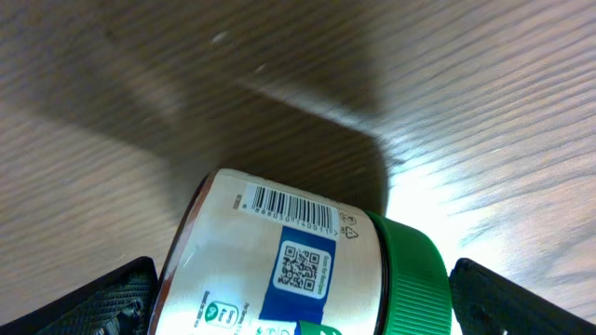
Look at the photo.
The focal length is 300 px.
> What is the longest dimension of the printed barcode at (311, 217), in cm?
Approximately 3.0 cm.
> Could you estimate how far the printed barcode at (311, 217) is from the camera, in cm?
Maybe 9.1 cm.
